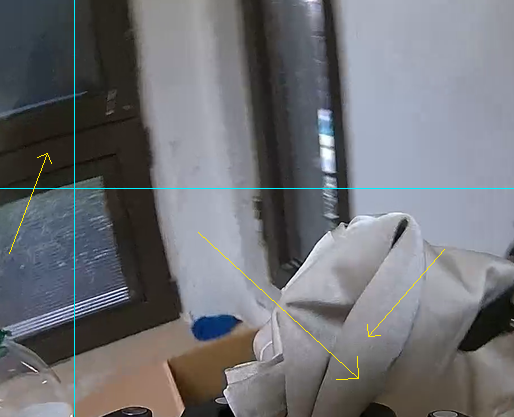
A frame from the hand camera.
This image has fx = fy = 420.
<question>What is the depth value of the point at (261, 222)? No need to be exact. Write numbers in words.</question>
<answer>Ninety-nine centimetres</answer>
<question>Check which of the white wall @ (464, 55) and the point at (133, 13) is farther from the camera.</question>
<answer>The point at (133, 13)</answer>
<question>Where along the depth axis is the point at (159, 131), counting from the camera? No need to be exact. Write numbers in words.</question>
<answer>One hundred one centimetres</answer>
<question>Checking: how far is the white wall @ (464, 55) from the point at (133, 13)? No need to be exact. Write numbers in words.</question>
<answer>Eighty-five centimetres</answer>
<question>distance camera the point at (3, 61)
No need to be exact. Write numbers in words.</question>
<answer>Eighty-six centimetres</answer>
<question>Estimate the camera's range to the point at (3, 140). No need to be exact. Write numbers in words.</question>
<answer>Eighty-nine centimetres</answer>
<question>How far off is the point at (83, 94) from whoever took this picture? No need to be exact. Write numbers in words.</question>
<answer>Ninety-five centimetres</answer>
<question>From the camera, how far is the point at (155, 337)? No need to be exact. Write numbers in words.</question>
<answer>One hundred seven centimetres</answer>
